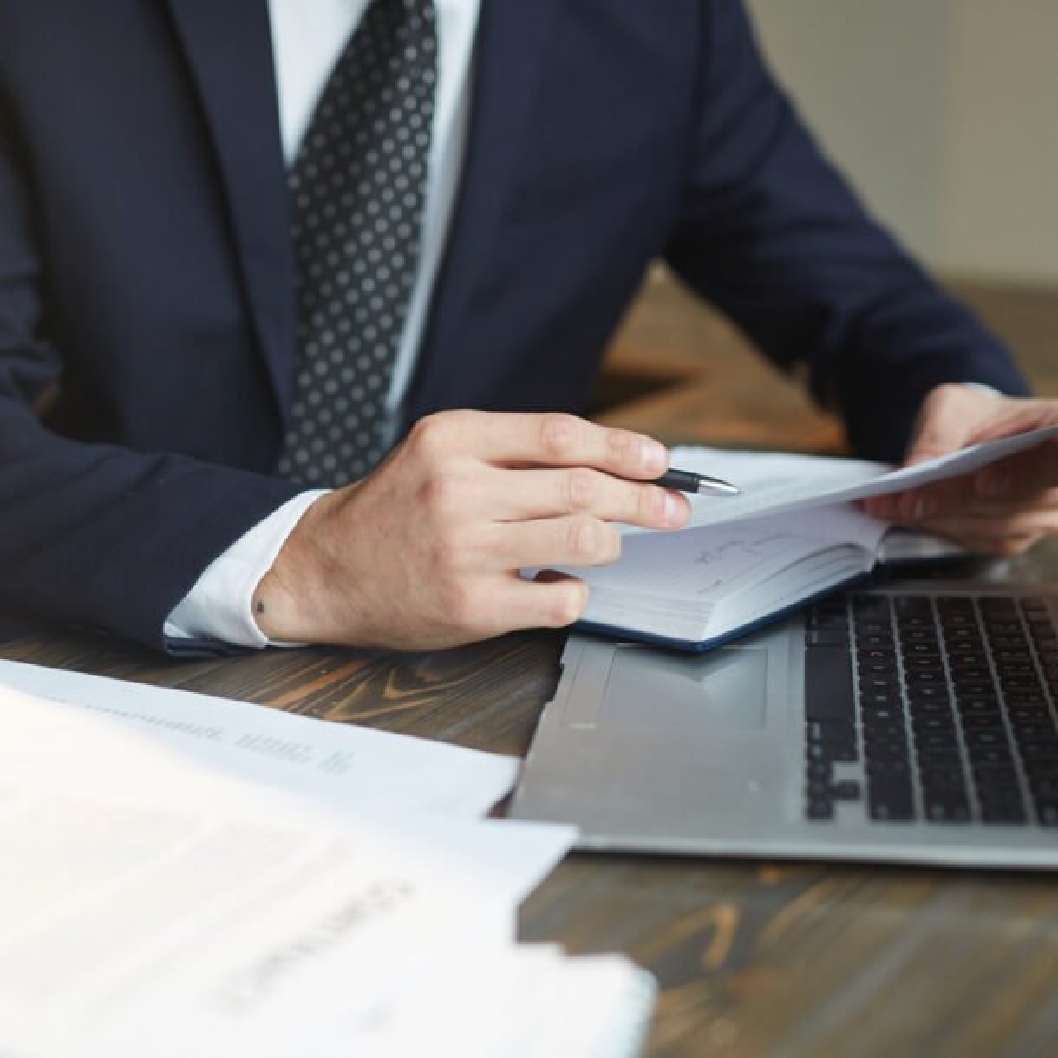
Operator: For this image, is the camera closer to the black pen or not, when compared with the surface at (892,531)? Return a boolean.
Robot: True
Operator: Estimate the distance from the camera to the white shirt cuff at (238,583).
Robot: 112.6 centimeters.
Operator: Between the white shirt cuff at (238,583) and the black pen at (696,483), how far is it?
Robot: 22.6 centimeters.
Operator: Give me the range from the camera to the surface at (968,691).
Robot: 104.9 centimeters.
